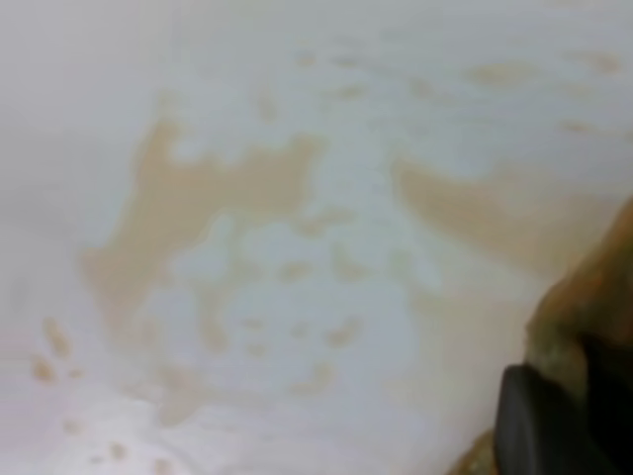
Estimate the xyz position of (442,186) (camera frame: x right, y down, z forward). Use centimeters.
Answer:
(3.4, -1.7, 14.8)

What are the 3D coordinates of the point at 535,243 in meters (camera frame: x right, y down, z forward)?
(0.053, -0.003, 0.140)

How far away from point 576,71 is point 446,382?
0.256 feet

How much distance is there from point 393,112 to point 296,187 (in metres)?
0.032

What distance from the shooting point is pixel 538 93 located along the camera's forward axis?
14.2cm

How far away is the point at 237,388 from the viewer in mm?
164

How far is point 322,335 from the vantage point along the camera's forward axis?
156mm

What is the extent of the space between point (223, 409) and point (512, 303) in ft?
0.266

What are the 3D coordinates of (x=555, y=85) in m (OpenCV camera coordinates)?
(0.058, -0.039, 0.141)

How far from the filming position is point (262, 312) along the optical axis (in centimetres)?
16.3

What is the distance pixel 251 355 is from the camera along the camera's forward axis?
163 millimetres

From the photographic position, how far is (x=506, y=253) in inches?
5.60

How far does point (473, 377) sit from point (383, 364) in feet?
0.071

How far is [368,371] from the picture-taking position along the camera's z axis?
152 millimetres

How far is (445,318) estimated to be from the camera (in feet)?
0.479

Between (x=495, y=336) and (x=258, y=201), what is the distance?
7.0 centimetres

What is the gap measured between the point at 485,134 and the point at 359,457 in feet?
0.279

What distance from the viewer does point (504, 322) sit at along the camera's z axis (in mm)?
141
